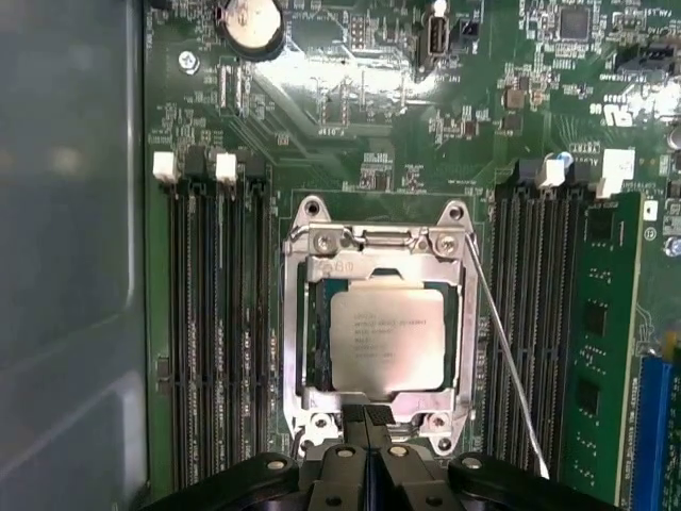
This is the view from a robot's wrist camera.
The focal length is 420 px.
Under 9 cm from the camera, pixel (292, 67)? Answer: nope
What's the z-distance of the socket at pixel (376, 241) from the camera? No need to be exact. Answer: 16 cm
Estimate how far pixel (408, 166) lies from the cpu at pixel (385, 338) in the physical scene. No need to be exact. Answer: 7 cm
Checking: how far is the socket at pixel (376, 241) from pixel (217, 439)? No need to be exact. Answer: 10 cm
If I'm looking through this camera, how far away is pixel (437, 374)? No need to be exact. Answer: 16 cm
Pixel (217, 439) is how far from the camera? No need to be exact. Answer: 17 cm
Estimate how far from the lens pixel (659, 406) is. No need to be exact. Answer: 17 cm
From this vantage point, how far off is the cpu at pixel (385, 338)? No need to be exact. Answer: 16 cm
